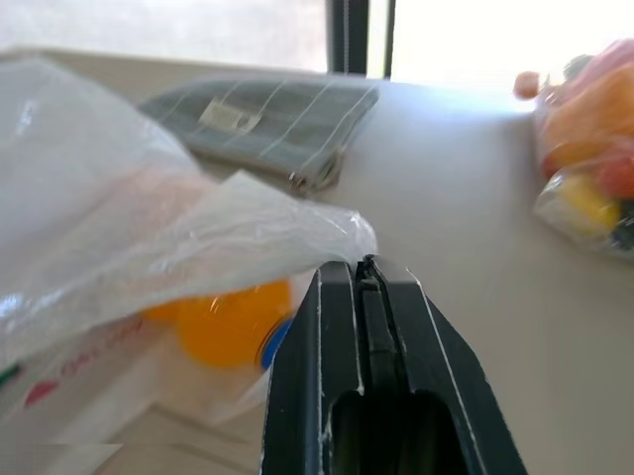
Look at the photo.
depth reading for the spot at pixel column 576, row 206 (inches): 8.9
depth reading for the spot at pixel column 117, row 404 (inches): 6.2
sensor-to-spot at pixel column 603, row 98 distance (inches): 9.3
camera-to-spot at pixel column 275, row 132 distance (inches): 12.2
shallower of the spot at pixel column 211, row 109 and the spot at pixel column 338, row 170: spot at pixel column 338, row 170
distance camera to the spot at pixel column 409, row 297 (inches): 2.8
